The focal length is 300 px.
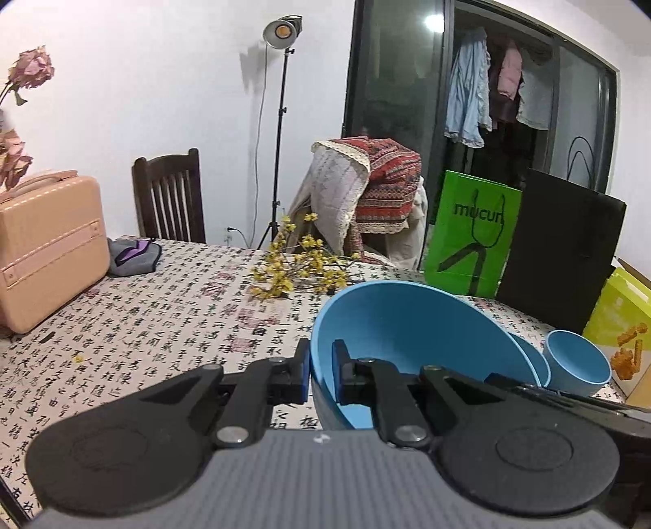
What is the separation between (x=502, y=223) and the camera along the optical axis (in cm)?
58.6

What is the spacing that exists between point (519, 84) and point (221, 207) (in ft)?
9.415

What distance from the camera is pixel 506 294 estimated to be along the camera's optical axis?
0.640 meters

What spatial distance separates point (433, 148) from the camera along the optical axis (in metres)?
1.894

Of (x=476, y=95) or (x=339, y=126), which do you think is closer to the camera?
(x=339, y=126)

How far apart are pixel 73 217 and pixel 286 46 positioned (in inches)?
57.23

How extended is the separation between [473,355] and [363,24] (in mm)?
2180

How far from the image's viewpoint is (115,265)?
58.1 centimetres

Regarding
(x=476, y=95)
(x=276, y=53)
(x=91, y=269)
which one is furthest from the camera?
(x=476, y=95)

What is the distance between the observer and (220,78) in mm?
1253

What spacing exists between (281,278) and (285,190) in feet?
4.490

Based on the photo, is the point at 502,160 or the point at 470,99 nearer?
the point at 470,99

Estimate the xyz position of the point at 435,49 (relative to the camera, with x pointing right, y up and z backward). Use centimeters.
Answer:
(78.2, 154.4, -159.3)

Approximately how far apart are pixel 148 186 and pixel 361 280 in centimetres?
73.9

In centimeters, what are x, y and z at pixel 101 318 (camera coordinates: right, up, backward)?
(-40.7, -8.7, -44.7)

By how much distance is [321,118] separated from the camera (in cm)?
173.5

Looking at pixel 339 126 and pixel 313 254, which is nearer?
pixel 313 254

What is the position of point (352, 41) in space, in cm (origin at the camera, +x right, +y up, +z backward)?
(19.3, 150.1, -157.2)

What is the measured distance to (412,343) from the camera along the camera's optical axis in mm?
222

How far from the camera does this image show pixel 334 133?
1.815m

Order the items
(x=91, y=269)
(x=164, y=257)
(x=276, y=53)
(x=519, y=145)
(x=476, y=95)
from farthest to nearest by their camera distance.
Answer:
(x=519, y=145) → (x=476, y=95) → (x=276, y=53) → (x=164, y=257) → (x=91, y=269)

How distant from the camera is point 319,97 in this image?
1.671 metres

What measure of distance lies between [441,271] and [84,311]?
766mm
